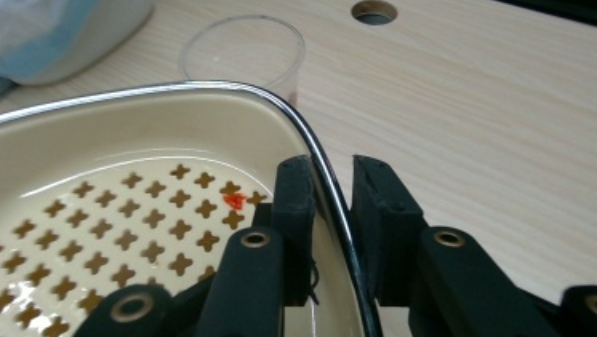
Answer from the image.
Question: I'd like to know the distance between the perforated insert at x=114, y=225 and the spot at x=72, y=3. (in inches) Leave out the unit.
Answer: 8.2

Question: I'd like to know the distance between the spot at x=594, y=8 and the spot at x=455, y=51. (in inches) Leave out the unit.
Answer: 29.0

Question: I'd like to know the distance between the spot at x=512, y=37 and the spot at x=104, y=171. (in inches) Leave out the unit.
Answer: 14.7

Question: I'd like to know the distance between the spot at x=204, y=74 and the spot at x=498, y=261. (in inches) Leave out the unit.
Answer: 8.4

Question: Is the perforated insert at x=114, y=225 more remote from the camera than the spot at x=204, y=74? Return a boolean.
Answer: false

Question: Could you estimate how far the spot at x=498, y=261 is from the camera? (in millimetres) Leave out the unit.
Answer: 215

